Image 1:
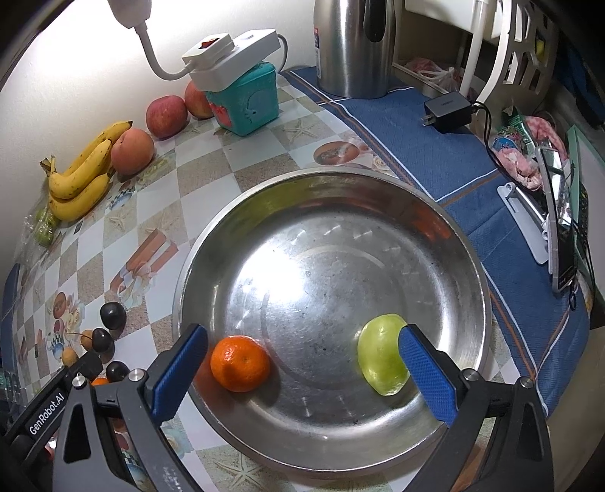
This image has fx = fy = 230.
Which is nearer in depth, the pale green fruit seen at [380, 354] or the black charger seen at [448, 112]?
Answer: Looks like the pale green fruit.
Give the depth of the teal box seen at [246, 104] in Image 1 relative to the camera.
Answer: Around 22.5 centimeters.
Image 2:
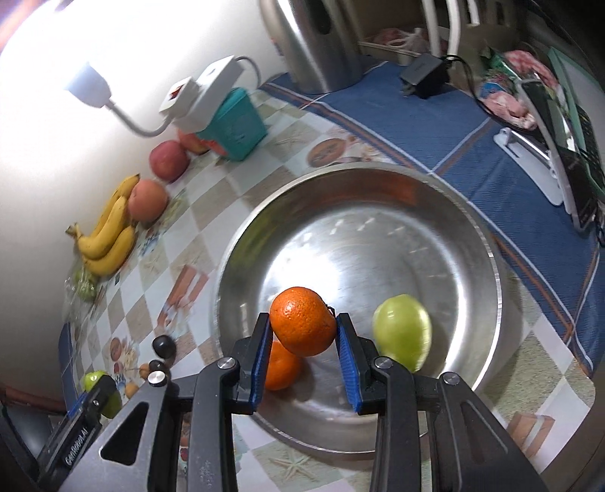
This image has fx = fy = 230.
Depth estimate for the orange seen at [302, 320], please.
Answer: It's roughly 10.1 centimeters from the lens.
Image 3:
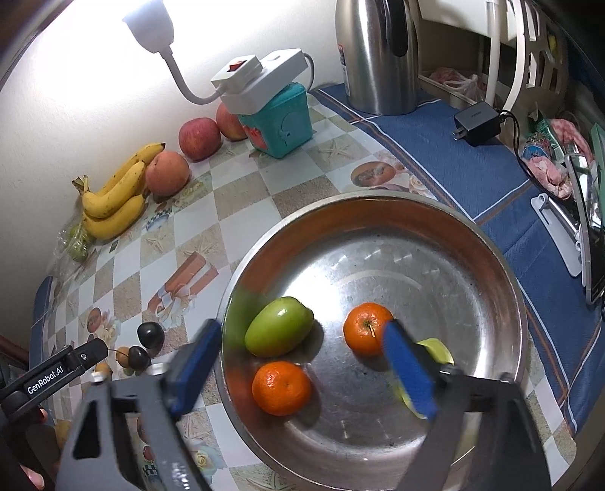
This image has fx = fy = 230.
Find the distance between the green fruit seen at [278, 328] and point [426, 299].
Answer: 11.7 centimeters or so.
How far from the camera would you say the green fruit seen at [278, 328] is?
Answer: 15.0 centimeters.
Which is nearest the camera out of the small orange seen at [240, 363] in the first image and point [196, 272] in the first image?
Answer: Going with the small orange seen at [240, 363] in the first image.
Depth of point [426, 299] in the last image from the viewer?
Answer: Maybe 16.5 centimeters.
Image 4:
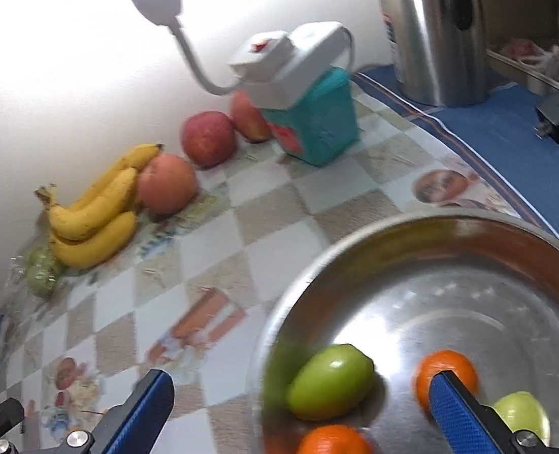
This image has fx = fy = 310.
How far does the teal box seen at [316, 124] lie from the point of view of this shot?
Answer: The teal box seen at [316, 124] sits about 28.3 centimeters away.
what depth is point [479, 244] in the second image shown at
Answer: Somewhere near 13.0 centimeters.
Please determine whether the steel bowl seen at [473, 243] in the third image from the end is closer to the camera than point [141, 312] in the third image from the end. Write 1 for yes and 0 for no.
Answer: 1
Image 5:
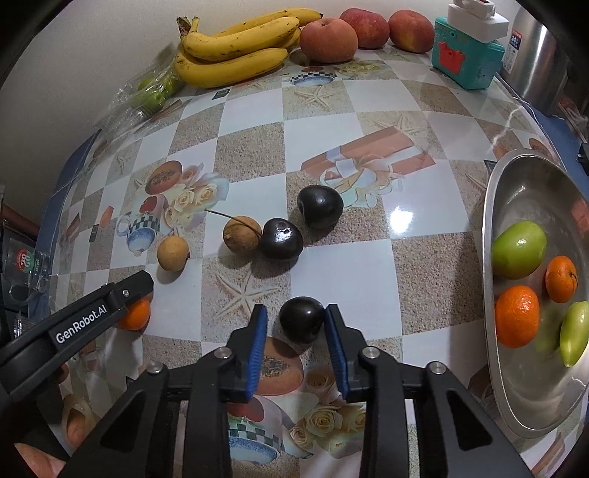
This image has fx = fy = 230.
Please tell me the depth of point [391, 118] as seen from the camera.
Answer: That's 16.0 centimeters.
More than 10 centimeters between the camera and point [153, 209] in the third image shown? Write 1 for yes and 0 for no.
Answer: 1
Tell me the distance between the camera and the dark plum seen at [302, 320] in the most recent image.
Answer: Close to 11.4 centimeters.
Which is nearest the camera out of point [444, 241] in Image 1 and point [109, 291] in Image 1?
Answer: Closer: point [444, 241] in Image 1
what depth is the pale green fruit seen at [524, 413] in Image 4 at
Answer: It's about 9.2 centimeters away.
